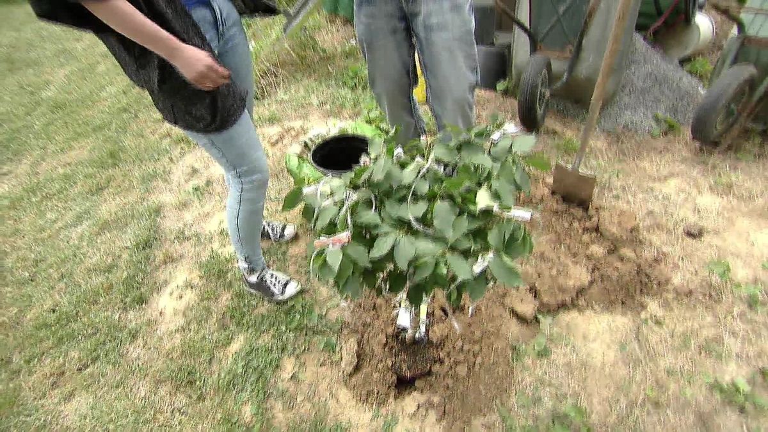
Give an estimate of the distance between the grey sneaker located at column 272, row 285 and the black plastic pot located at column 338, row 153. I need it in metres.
0.671m

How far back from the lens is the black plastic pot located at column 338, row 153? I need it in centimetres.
230.0cm

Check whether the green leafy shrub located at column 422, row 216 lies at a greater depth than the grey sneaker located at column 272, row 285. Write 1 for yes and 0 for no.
0

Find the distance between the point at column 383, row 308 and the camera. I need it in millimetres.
2271mm

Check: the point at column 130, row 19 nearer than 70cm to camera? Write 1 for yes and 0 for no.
0

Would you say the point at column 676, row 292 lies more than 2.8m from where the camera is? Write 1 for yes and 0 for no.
0

